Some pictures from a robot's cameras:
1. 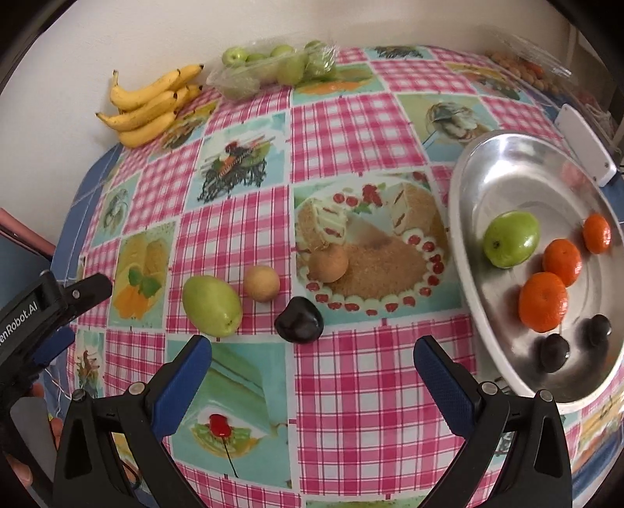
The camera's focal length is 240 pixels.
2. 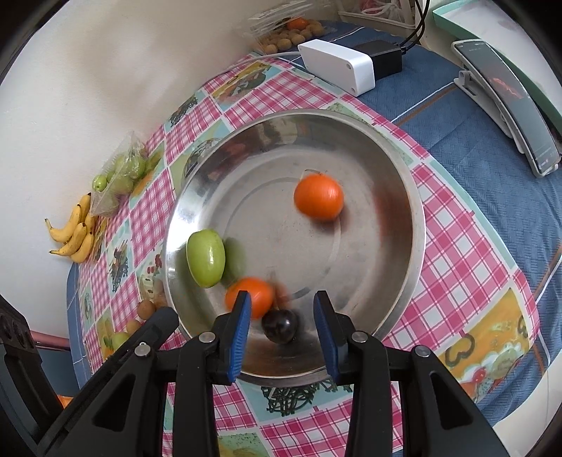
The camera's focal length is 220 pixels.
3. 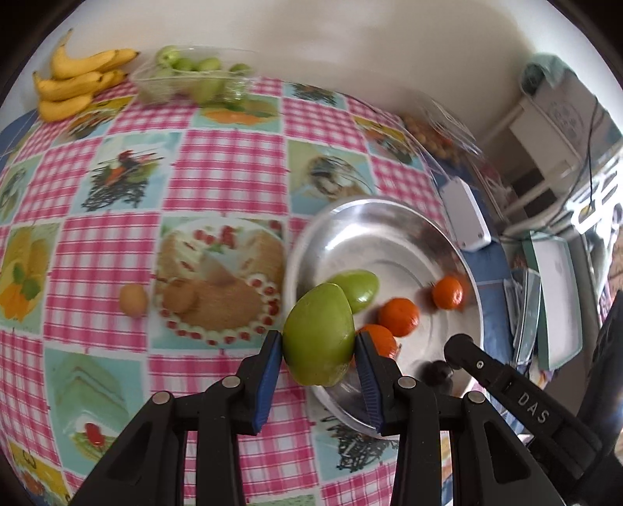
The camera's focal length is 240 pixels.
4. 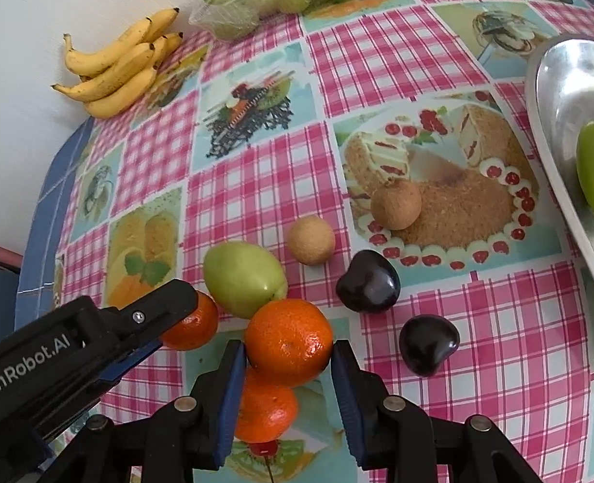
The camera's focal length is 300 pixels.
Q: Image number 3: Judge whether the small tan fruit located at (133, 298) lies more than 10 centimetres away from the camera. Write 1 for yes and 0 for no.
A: 1
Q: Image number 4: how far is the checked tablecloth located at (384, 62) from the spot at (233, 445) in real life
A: 28.6 centimetres
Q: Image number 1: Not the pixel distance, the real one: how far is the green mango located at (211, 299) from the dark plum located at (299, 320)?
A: 5.8 centimetres
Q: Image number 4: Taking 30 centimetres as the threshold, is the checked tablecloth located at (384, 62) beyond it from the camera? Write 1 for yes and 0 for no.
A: 0
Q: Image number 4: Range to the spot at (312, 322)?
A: 11.6 centimetres
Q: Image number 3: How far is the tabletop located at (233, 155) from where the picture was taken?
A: 22.7 centimetres
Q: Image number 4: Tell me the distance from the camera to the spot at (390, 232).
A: 15.2 centimetres
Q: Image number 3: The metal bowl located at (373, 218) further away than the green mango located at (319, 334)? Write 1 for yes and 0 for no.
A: 1
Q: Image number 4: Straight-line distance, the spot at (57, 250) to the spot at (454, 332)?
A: 49.2 centimetres
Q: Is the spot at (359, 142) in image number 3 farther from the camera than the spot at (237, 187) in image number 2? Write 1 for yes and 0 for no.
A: 1
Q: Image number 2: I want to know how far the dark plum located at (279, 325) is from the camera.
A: 14.8 centimetres
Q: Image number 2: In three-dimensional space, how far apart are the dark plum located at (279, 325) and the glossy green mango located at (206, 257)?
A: 8.5 centimetres
